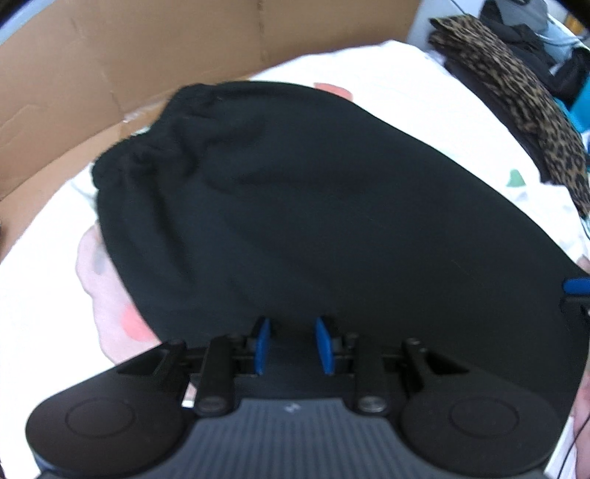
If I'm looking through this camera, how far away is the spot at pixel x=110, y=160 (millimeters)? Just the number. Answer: 197
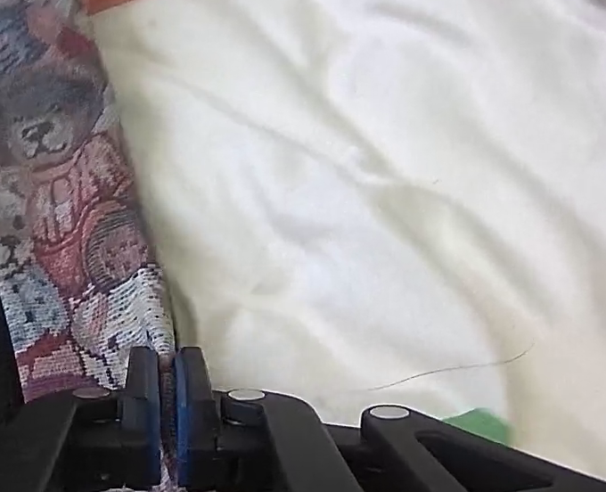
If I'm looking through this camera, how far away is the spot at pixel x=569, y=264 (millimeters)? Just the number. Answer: 194
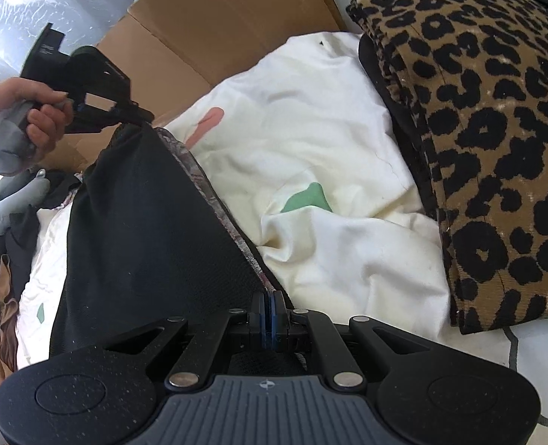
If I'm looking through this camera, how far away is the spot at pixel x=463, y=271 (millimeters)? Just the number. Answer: 95
